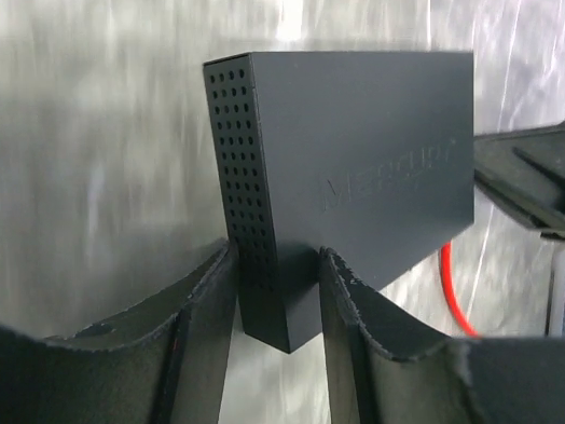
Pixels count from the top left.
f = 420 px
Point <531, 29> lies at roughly 36.3cm from the camera.
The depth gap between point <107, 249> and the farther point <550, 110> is 31.1cm.
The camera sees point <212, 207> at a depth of 14.7cm.
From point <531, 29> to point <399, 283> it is 28.3cm.
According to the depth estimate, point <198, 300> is 9.4cm from the camera.
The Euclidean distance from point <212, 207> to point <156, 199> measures 2.1cm.
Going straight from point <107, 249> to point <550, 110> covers 47.2cm.
